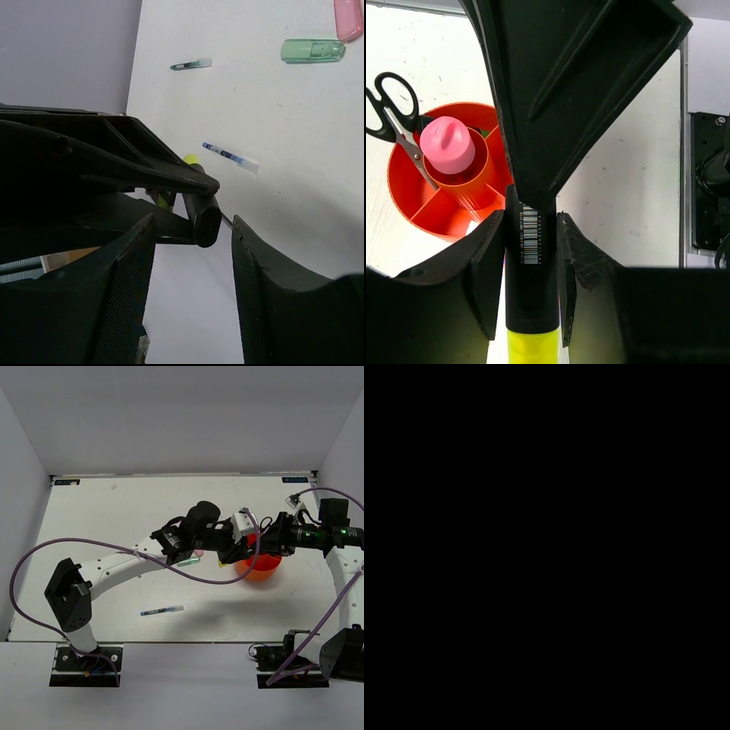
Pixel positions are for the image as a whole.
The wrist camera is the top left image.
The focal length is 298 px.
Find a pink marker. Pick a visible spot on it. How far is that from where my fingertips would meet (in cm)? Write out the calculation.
Where the fingertips would meet: at (193, 219), depth ~ 14.9 cm
Pink marker: at (348, 17), depth ~ 31.7 cm
Forward = object depth - fingertip depth = 31.7 - 14.9 = 16.8 cm
Right of the fingertips ~ 15.9 cm
Down from the fingertips ~ -19.9 cm
Straight-line distance = sqrt(forward**2 + right**2 + down**2) = sqrt(16.8**2 + 15.9**2 + (-19.9)**2) = 30.5 cm
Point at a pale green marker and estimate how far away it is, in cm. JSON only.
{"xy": [312, 51], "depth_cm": 35.3}
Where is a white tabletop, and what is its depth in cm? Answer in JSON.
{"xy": [305, 136], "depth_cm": 38.2}
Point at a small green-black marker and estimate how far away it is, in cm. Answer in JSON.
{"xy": [191, 65], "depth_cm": 58.1}
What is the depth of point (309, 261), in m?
0.39
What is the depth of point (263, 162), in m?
0.44
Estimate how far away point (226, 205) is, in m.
0.52
